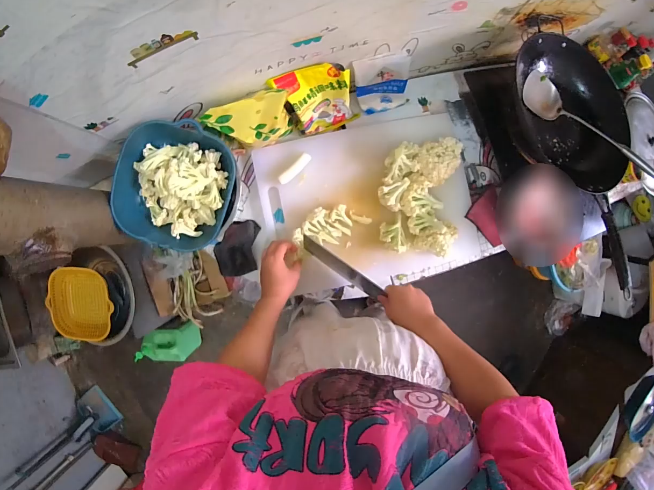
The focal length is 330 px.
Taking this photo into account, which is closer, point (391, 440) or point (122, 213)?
point (391, 440)

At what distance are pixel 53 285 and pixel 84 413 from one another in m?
1.079

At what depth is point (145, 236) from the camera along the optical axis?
20.45 inches

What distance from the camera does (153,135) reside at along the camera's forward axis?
507mm

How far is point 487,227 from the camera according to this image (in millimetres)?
662

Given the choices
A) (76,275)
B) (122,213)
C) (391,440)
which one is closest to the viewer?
(391,440)

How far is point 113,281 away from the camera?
0.958 m

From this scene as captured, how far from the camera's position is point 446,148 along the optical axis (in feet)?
2.004

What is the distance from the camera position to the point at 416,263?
69.0 cm

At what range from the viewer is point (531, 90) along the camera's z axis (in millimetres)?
513

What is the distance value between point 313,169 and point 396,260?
0.823 feet

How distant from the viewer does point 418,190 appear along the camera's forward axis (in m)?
0.623

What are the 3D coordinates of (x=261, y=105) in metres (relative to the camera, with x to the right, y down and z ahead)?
(-0.106, -0.232, 0.510)

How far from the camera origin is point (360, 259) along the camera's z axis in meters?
0.666

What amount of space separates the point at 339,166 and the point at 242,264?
11.07 inches

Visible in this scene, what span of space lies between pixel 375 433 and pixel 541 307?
1.529 meters

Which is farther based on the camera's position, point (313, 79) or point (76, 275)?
point (76, 275)

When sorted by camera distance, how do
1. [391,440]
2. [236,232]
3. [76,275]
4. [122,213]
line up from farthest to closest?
[76,275] → [236,232] → [122,213] → [391,440]

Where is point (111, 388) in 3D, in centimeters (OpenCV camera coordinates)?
(-116.3, 80.9, 141.5)

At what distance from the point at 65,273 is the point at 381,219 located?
0.989 metres

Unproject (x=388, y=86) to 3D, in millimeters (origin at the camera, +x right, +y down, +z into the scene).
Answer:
(130, -319, 610)

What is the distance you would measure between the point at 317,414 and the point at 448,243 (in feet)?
1.489

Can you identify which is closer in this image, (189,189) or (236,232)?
(189,189)
